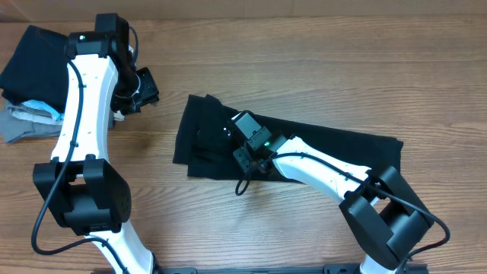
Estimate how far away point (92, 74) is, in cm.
51.6
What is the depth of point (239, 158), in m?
0.809
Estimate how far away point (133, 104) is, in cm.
71.7
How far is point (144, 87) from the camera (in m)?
0.720
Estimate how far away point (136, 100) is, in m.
0.712
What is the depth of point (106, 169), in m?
0.454
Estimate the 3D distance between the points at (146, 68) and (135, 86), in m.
0.066
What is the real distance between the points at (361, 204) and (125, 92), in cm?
47.5
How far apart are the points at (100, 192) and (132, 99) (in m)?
0.290
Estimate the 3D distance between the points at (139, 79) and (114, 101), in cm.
7.2
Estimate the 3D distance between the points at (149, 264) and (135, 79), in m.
0.359
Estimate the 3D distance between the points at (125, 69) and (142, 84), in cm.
8.5
